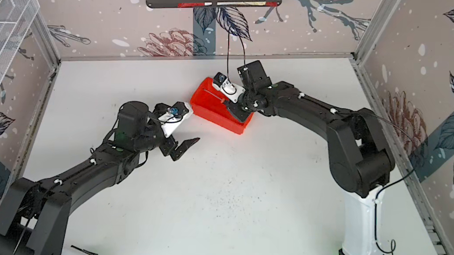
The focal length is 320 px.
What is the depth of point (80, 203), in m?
0.53
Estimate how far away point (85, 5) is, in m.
1.10
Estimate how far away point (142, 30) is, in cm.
119.8
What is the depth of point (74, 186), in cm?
51.4
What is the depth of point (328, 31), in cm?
119.5
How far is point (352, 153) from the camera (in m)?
0.54
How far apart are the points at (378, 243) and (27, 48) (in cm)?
112.0
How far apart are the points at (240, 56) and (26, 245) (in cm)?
99.1
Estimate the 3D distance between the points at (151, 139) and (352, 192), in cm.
42.5
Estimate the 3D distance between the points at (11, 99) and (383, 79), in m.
1.25
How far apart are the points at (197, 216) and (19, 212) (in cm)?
49.2
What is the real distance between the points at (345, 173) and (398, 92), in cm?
66.0
